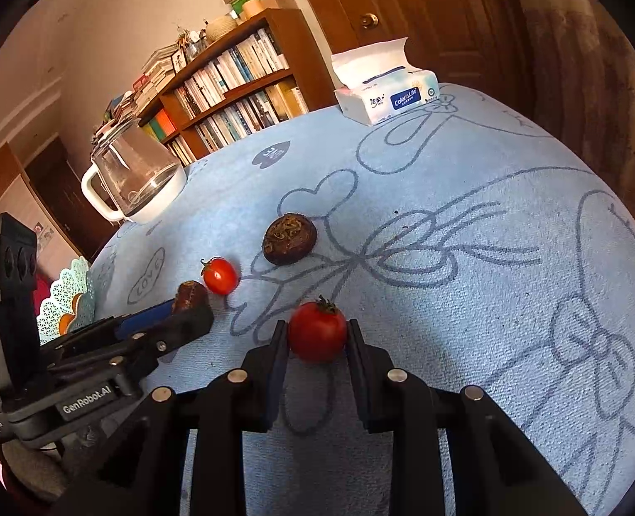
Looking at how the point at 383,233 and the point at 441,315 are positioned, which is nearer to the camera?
the point at 441,315

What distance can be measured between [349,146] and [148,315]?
0.834 ft

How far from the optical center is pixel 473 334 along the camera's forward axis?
0.334 feet

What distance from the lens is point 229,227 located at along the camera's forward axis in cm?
24.7

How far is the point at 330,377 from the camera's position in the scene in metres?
0.116

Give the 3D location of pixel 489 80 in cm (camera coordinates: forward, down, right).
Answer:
(62.5, -67.7, 65.2)

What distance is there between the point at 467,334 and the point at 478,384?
0.084 feet

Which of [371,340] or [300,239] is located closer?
[371,340]

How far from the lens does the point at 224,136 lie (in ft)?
3.911

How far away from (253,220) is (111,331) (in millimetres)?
161

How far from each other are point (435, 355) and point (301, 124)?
402 mm

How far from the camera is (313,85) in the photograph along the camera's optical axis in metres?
0.850

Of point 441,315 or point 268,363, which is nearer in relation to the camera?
point 268,363

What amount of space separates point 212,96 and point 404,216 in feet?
4.207

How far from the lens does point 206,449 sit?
1.75 inches

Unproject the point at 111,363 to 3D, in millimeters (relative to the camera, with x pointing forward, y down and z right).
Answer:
(71, 42, -82)

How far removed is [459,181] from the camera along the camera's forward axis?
0.169 meters

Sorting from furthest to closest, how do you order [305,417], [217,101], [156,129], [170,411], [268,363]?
1. [156,129]
2. [217,101]
3. [305,417]
4. [268,363]
5. [170,411]

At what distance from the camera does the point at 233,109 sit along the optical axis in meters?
1.036

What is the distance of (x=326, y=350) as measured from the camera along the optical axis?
0.357 ft

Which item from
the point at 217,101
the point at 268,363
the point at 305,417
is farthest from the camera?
the point at 217,101

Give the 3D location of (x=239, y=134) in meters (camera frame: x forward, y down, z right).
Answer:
(1.157, -0.630, -0.398)

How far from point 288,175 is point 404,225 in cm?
15.6
